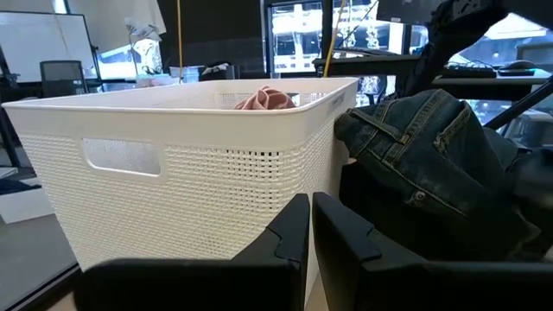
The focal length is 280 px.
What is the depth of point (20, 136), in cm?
25.8
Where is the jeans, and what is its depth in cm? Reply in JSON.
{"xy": [416, 137], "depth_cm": 27.1}
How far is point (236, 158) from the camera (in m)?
0.190
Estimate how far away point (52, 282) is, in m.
0.390
